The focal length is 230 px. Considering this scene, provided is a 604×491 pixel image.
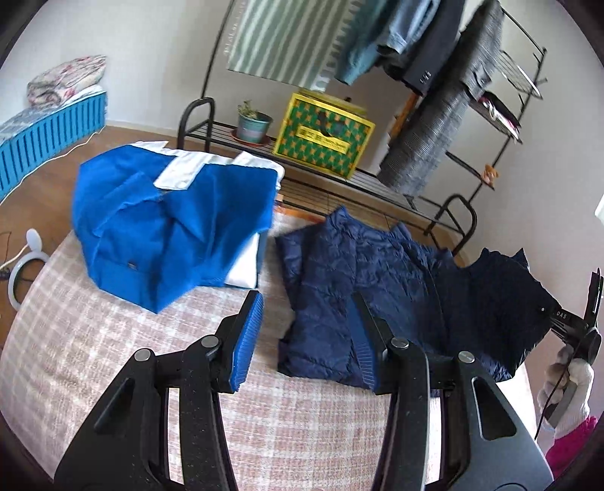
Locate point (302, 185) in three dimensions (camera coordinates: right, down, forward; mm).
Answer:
(1, -277, 1167)

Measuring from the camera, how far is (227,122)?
1.05 meters

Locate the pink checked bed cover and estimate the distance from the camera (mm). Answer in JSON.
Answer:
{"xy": [113, 340], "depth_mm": 192}

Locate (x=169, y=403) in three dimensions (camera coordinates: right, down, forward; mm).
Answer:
(-139, 172, 169)

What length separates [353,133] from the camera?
761mm

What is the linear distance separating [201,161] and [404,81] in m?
0.63

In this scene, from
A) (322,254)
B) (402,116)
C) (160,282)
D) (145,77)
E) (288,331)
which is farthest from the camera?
(145,77)

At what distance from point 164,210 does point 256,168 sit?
150mm

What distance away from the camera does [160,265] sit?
211 mm

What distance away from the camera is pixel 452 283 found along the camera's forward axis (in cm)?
41.0

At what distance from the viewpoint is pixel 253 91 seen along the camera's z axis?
3.157ft

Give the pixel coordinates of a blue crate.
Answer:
(45, 140)

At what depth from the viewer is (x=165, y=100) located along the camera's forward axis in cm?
105.2

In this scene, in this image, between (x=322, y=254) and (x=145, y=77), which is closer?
(x=322, y=254)

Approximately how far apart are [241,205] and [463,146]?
4.746 ft

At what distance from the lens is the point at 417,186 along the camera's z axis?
822 millimetres

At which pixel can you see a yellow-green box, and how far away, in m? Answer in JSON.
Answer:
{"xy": [325, 136], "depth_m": 0.780}

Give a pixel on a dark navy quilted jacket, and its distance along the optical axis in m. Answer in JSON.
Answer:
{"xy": [362, 272], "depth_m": 0.374}

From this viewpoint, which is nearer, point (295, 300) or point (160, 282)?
point (160, 282)

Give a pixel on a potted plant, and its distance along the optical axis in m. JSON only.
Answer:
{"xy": [253, 123], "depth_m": 0.808}

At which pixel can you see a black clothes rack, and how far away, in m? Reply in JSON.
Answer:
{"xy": [340, 181], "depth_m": 0.897}

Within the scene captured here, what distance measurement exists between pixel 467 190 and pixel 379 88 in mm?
941

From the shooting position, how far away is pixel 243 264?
0.24 metres
